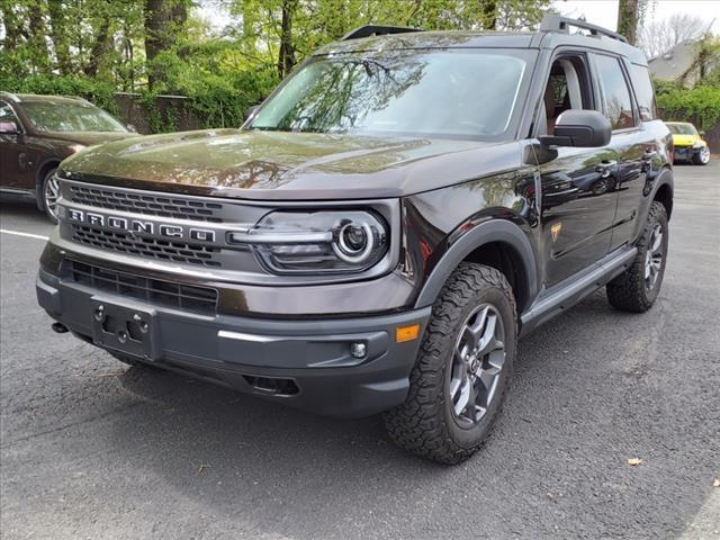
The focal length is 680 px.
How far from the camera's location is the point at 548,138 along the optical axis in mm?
3400

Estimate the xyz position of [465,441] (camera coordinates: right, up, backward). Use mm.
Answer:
(453, -739, -2914)

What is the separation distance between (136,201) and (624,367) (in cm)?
306

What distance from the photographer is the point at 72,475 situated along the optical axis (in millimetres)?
2848

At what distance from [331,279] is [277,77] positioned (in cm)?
1516

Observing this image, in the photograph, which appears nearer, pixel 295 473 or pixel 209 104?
pixel 295 473

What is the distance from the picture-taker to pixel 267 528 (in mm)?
2521

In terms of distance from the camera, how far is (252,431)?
3252mm

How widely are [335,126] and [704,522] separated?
97.1 inches

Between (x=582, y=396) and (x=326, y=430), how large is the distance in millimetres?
1455

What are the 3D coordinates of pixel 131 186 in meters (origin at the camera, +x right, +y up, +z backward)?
(-0.89, 0.33, -2.64)

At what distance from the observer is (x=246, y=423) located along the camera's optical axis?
3.33m

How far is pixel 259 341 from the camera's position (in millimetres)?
2344

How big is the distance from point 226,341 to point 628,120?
11.7 ft

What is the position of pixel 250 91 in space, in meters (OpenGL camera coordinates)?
(-2.72, 4.43, -16.80)

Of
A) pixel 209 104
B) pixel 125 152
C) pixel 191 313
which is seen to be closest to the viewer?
pixel 191 313

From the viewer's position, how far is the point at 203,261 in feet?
8.16

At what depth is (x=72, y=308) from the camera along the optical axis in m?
2.82

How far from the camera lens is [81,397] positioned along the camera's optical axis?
3578mm

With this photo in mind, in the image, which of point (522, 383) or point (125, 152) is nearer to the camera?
point (125, 152)

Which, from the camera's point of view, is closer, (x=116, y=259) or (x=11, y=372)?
(x=116, y=259)

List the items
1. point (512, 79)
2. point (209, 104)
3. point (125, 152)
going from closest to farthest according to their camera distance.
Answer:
1. point (125, 152)
2. point (512, 79)
3. point (209, 104)

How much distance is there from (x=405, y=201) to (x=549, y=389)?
186 centimetres
